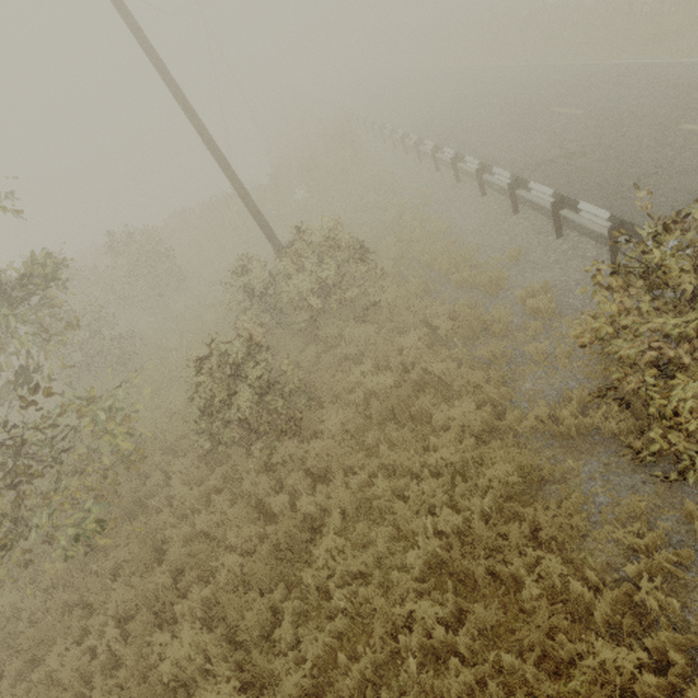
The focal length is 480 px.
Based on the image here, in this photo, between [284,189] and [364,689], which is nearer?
[364,689]

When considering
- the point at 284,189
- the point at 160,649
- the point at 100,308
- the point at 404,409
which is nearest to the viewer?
the point at 160,649

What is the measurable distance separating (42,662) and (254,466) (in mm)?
4553

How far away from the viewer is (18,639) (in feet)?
24.6

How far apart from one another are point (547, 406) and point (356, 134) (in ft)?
66.5

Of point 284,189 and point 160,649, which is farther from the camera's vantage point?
point 284,189

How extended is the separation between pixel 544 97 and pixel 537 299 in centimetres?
1363

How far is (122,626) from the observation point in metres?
7.21

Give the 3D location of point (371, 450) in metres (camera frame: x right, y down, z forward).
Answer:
(0.37, 1.77, 8.42)

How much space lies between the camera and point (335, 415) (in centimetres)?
881

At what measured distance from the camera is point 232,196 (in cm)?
2245

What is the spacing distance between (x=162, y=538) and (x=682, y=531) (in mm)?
7592

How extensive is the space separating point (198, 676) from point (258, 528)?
6.89 feet

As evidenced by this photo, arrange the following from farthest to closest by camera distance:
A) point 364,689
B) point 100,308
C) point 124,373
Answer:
point 100,308, point 124,373, point 364,689

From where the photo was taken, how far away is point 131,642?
647 cm

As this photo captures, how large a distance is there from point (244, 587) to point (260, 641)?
3.39ft

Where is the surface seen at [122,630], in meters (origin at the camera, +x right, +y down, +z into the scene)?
(-3.61, 4.50, 7.22)

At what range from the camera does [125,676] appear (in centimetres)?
643

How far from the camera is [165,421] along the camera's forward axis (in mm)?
10766

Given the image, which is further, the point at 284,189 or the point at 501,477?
the point at 284,189

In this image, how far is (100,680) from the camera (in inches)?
240

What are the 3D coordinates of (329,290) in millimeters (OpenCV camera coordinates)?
(-523, -1423, 11884)

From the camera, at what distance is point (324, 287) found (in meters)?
11.5
